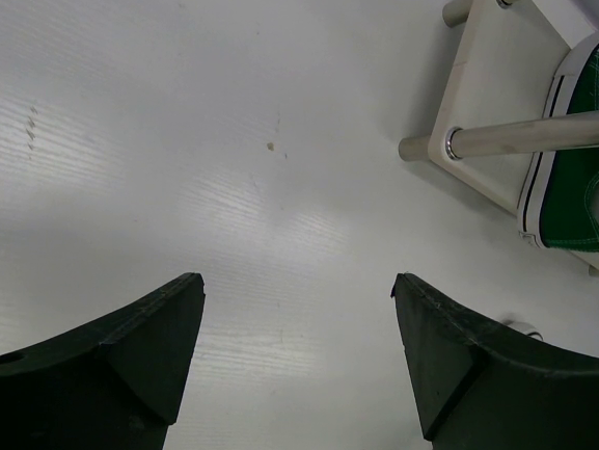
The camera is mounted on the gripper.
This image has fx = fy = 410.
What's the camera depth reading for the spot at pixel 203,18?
That's 31.1 centimetres.
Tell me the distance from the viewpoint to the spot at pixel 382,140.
40.6 centimetres or so.
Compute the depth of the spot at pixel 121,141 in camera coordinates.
About 28.9 centimetres.
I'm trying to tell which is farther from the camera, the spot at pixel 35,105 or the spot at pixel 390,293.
I think the spot at pixel 390,293.
